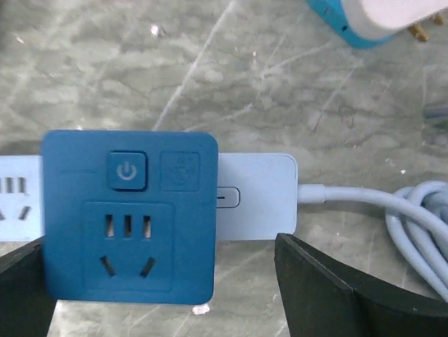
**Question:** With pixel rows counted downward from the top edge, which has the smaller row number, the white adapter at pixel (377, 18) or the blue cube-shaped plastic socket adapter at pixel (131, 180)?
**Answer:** the white adapter

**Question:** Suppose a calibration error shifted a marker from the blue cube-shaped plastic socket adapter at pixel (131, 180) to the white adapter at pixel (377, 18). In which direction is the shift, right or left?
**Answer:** right

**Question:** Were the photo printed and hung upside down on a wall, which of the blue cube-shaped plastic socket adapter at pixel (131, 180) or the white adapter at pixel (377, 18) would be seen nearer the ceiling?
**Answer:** the blue cube-shaped plastic socket adapter

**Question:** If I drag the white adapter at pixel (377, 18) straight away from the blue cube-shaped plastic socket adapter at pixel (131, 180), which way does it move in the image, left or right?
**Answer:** right

